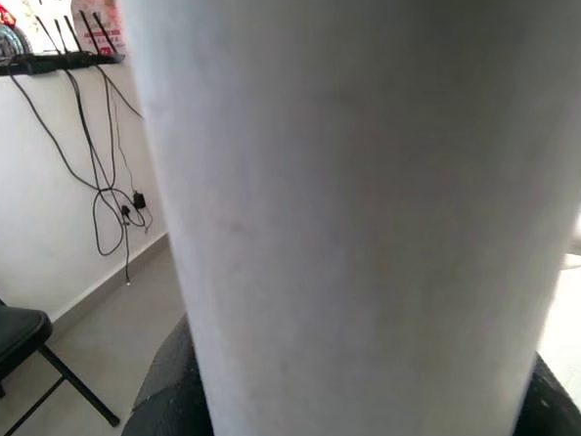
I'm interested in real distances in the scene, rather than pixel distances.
Prompt: If I drew a straight line from the spot at (110, 278) to the spot at (244, 362), how long would it be? Use a full sentence.
Response: Measured point to point, the spot at (110, 278) and the spot at (244, 362) are 140.6 cm apart.

Prompt: Camera distance of the spot at (158, 81)? Use a full sentence.
Response: Relative to the camera, the spot at (158, 81) sits at a depth of 4.7 cm.

Prompt: Looking at this photo, what's the depth of the spot at (244, 362)? Use a full sentence.
Response: Measured from the camera, the spot at (244, 362) is 5.7 cm away.

Prompt: Of the spot at (416, 43) and the spot at (110, 278), which is a longer way from the camera? Use a full sentence.
Response: Comparing the spot at (110, 278) and the spot at (416, 43), the more distant object is the spot at (110, 278).

